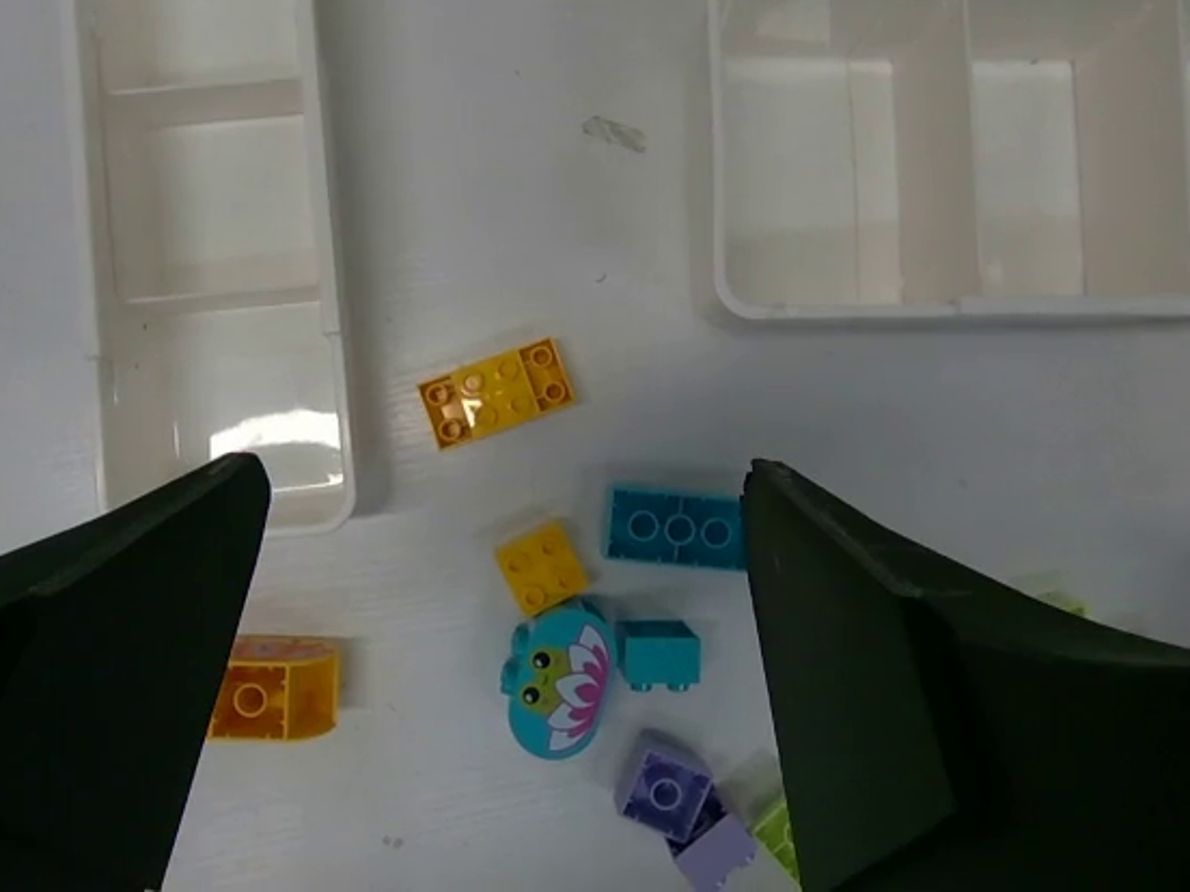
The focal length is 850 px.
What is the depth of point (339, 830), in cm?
37.3
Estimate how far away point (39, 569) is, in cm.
9.4
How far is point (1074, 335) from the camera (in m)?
0.393
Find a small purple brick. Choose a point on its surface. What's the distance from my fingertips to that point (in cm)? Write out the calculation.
Where the fingertips would meet: at (489, 477), depth ≈ 14.9 cm
Small purple brick: at (665, 783), depth ≈ 36.2 cm
Forward = object depth - fingertip depth = 36.2 - 14.9 = 21.3 cm
Right of the fingertips ≈ 6.7 cm
Down from the fingertips ≈ 15.5 cm
Straight-line distance = √(forward² + right² + down²) = √(21.3² + 6.7² + 15.5²) = 27.2 cm
